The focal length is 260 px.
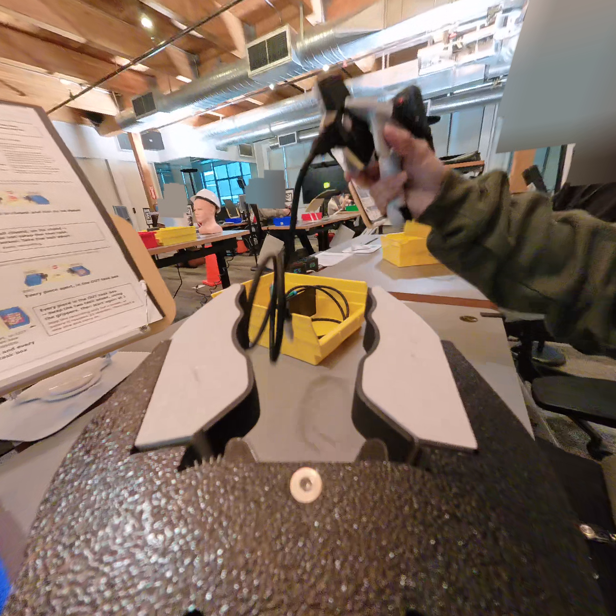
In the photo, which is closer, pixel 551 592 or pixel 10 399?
pixel 551 592

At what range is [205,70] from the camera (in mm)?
4519

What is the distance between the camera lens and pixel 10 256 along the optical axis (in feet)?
1.180

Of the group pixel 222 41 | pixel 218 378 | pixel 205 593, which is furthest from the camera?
pixel 222 41

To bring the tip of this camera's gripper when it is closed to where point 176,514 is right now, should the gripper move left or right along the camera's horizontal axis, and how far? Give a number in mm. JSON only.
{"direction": "left", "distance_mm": 22}

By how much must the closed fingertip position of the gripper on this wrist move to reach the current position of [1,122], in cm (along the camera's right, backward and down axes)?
(-49.2, -27.3, -28.8)

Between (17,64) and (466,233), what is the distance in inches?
252.72

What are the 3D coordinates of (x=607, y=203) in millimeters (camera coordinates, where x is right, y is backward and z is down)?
(1000, -863, -349)

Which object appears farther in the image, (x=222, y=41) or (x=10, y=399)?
(x=222, y=41)

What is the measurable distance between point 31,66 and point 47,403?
238.04 inches

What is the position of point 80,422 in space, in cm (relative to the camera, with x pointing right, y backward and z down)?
(-34.3, -38.9, 17.2)

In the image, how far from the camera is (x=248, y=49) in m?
3.305

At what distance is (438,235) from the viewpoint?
14.17 inches

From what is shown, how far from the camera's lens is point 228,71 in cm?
367.2

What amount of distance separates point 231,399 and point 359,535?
41 millimetres

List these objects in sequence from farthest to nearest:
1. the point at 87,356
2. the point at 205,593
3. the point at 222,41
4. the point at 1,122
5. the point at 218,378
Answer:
the point at 222,41
the point at 1,122
the point at 87,356
the point at 218,378
the point at 205,593

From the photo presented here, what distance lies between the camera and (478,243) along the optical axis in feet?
1.130

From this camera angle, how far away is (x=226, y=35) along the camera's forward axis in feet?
11.568

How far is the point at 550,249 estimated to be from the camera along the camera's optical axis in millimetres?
334

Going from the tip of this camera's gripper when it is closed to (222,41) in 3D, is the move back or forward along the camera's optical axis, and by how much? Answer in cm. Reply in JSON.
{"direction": "forward", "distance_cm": 336.4}

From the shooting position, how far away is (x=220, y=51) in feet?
13.927

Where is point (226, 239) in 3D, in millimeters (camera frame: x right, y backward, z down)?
(-735, -2345, -622)

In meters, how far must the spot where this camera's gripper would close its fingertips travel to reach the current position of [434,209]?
0.283

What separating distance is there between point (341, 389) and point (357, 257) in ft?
2.949

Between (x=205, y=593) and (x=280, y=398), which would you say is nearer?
(x=205, y=593)

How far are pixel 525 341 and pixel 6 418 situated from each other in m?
1.493
